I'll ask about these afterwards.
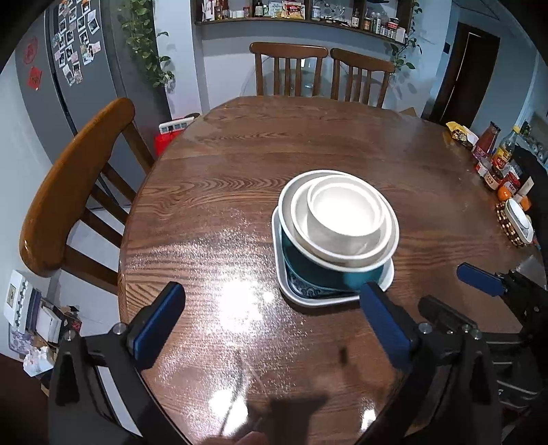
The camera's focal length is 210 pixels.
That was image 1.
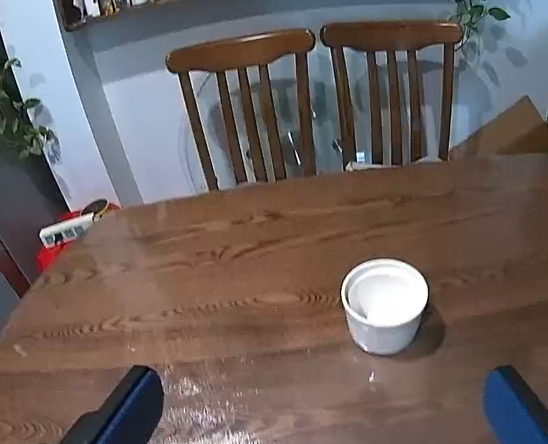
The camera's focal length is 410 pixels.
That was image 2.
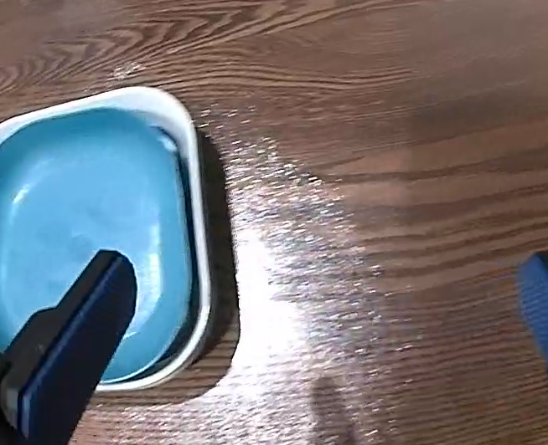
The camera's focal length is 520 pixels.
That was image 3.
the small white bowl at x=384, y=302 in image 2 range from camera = 15 inches
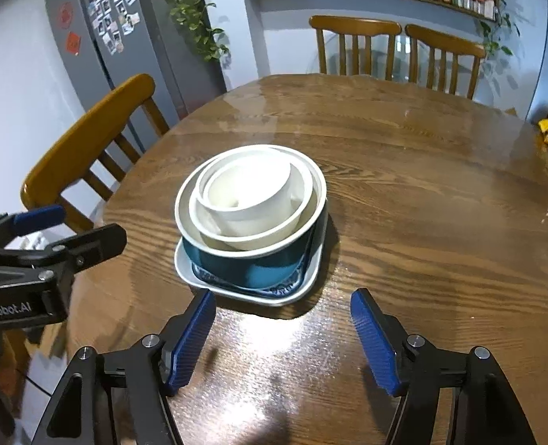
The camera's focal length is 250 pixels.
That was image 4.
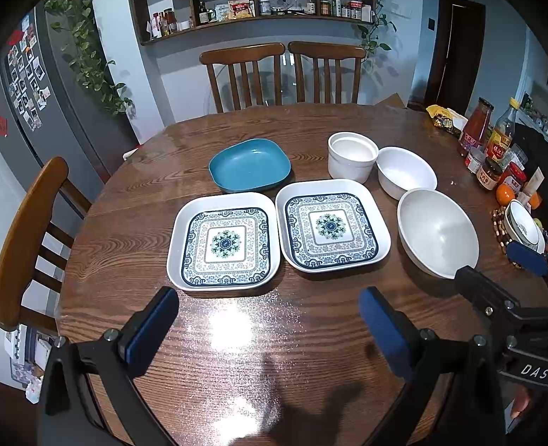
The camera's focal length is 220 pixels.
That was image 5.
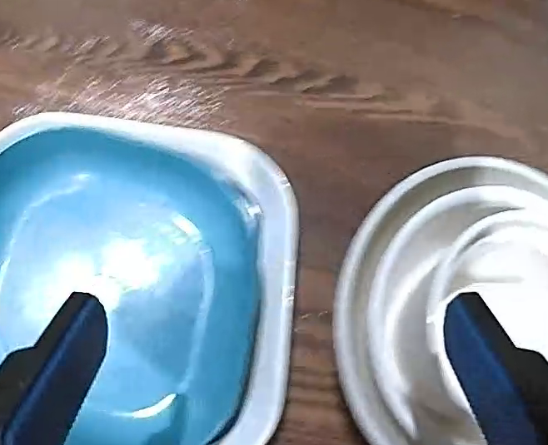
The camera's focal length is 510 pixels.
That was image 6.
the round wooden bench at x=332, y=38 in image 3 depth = 10 inches
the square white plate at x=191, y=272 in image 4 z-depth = 9 inches
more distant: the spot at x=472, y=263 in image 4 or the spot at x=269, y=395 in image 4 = The spot at x=472, y=263 in image 4
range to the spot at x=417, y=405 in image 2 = 13 inches
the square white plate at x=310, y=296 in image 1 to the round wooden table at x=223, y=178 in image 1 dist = 9 inches
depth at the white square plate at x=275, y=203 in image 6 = 8 inches
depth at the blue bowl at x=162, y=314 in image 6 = 8 inches
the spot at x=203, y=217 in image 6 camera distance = 8 inches
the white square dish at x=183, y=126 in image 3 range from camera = 9 inches
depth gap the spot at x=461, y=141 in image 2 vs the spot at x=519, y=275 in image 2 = 40 inches
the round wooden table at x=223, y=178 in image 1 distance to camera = 13 inches
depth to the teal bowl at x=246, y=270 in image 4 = 8 inches
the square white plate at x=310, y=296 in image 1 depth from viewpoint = 8 inches
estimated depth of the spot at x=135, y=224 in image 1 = 11 inches
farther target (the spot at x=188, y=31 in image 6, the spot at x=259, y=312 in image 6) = The spot at x=188, y=31 in image 6
